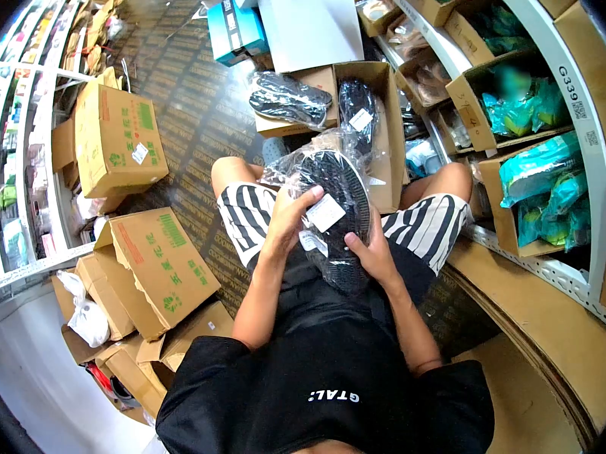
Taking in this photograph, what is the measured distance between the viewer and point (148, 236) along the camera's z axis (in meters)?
0.933

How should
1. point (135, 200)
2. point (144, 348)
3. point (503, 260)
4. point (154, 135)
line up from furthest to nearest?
point (135, 200), point (154, 135), point (144, 348), point (503, 260)

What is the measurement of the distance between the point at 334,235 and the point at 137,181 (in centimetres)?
110.6

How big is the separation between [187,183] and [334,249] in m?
1.062

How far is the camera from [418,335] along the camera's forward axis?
36.7 centimetres

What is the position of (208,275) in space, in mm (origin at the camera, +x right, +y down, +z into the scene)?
(-513, 264, 1179)

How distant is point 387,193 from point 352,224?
39.4 centimetres

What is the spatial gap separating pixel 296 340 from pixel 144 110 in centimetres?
151.3

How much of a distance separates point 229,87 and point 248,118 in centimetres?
23.4

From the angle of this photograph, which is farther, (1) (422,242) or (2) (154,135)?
(2) (154,135)

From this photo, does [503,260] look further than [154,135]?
No

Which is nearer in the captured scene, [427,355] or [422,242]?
[427,355]

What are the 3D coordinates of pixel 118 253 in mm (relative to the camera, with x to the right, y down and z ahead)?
(-773, 108, 748)

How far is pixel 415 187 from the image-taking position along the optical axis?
25.25 inches

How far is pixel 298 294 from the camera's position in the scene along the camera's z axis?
49.8 centimetres

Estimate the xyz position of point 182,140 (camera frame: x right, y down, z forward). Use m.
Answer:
(-0.671, -0.482, 1.111)

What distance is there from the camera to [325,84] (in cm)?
68.5

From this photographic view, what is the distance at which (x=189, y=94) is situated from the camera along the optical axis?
1.066 meters

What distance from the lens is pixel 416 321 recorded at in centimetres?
37.0

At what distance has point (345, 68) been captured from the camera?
21.38 inches

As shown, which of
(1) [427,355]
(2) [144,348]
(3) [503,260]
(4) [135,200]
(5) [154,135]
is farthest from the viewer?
(4) [135,200]

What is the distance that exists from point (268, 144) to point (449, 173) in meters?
0.764

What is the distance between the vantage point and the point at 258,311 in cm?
39.2
